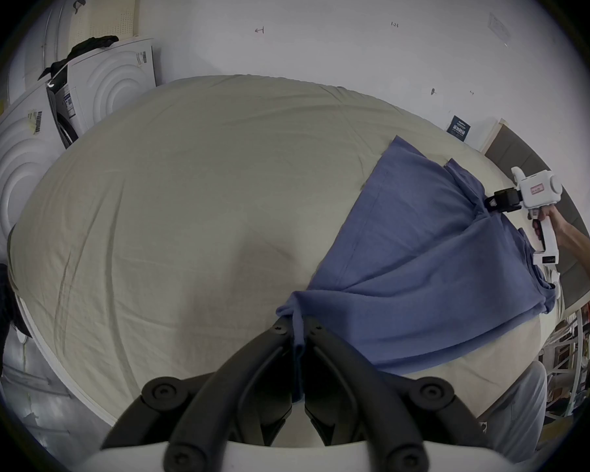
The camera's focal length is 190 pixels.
Is the point at x=139, y=310 nearer the camera than the point at x=275, y=102 is?
Answer: Yes
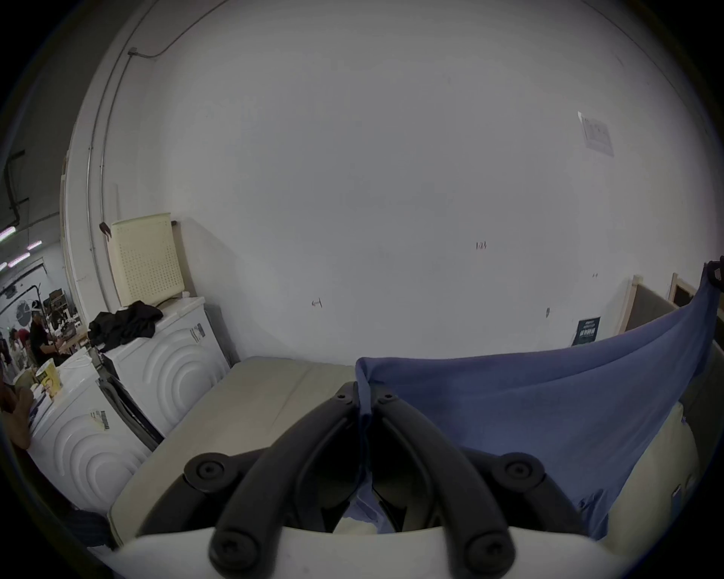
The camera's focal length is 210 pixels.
Is the point at x=510, y=322 nearer the camera than the point at x=424, y=107 is?
Answer: No
